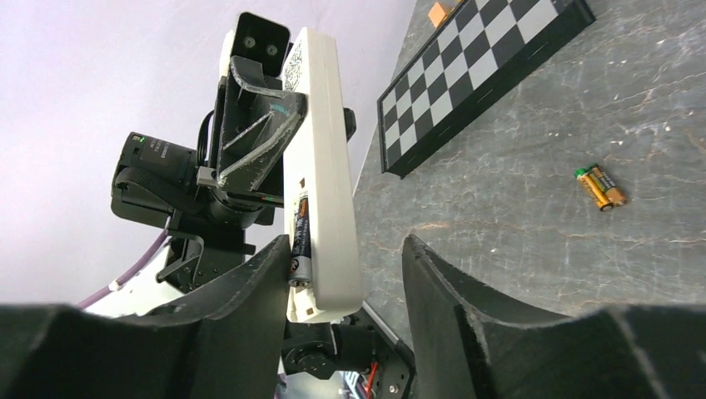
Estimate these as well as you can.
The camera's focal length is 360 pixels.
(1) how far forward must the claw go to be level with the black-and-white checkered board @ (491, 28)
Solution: 337 mm
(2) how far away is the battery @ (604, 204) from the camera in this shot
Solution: 286 mm
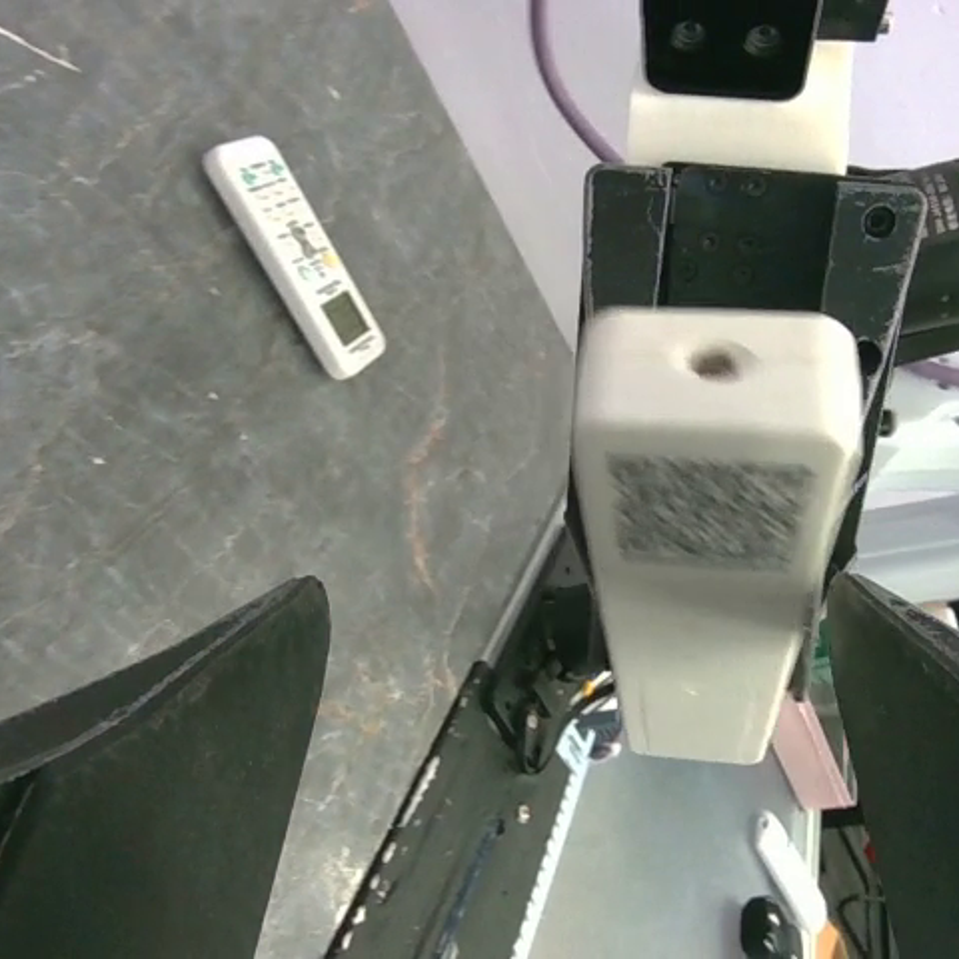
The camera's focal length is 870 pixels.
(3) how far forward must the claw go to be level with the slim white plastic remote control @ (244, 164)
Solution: 326 mm
